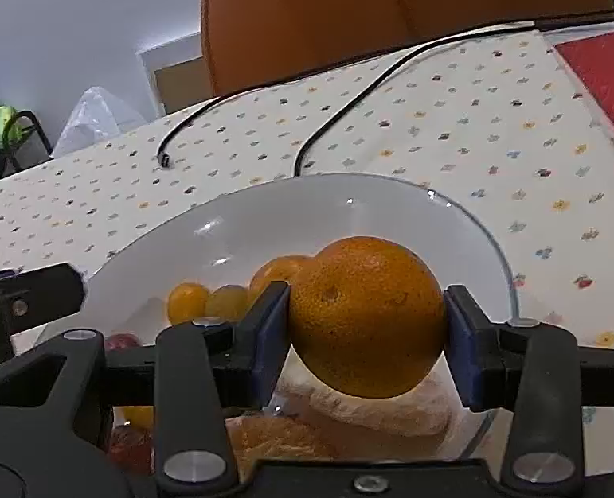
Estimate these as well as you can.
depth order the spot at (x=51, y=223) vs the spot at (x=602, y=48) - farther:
spot at (x=51, y=223)
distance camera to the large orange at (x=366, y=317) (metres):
0.12
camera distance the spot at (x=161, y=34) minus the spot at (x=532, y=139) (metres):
1.34
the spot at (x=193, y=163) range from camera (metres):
0.44
